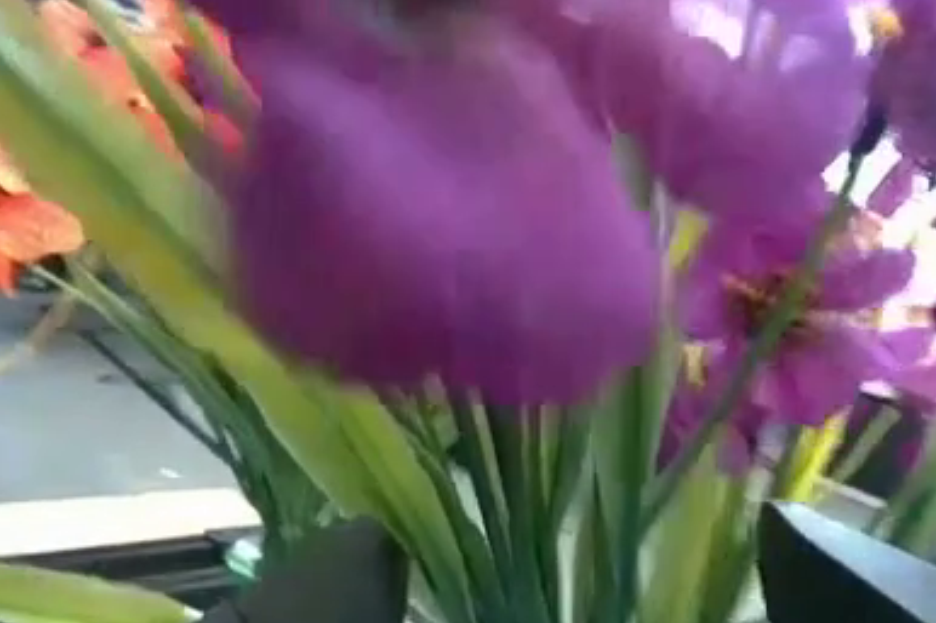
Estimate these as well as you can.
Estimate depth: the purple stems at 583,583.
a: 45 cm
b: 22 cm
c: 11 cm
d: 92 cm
c
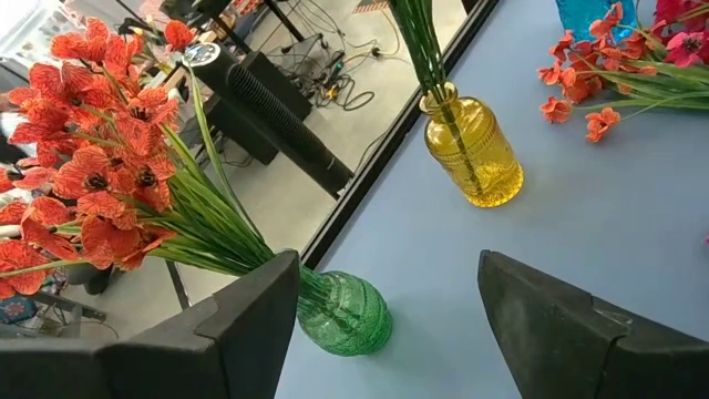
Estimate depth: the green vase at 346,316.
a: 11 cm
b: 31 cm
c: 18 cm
b
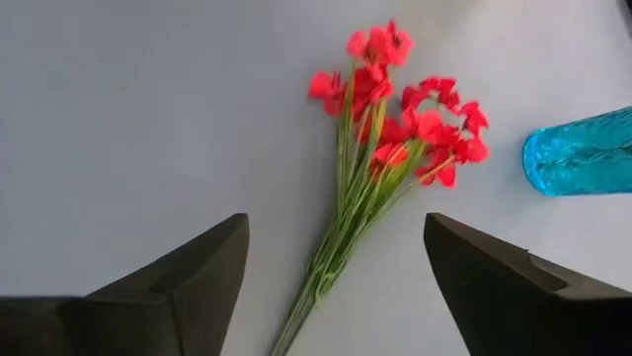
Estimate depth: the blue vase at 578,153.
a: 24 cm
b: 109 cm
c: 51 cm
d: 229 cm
a
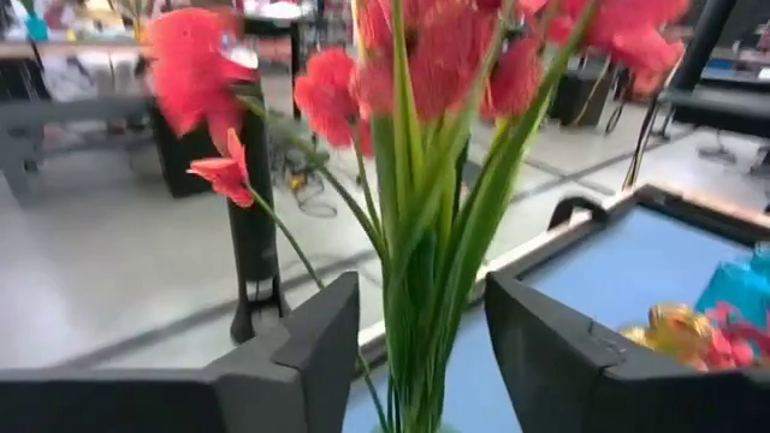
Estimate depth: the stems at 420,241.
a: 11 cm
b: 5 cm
a
